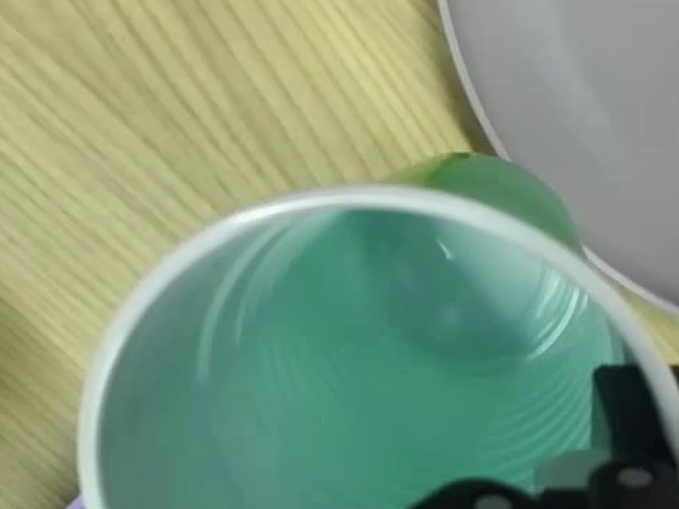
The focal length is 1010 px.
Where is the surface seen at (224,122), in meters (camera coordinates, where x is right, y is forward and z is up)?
(-0.034, 0.317, 0.040)

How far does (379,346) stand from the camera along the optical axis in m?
0.253

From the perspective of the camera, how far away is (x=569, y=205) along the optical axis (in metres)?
0.302

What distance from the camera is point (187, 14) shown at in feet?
1.014

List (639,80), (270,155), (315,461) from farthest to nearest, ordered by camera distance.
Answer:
(270,155), (639,80), (315,461)

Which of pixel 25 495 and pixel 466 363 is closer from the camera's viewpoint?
pixel 466 363

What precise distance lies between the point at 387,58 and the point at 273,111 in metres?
0.038

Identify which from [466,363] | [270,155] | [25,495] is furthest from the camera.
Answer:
[25,495]

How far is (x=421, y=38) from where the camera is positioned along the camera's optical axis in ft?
0.997

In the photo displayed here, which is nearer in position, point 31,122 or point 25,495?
point 31,122

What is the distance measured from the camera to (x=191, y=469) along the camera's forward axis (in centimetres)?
18.6

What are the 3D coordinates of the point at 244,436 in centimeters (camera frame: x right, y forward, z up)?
(-1.9, 20.2, -3.6)

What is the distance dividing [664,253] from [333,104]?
112mm

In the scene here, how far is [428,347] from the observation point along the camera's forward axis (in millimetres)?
261

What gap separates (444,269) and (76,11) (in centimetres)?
13.6

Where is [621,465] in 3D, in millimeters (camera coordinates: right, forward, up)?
(36, 123, -27)

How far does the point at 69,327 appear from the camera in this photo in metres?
0.341

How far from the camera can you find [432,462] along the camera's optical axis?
9.06 inches

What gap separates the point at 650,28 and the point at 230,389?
17.1cm

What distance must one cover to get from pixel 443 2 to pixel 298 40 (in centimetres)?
4.9

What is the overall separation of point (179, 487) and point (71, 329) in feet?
0.563

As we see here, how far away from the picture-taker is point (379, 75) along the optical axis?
30.8 cm
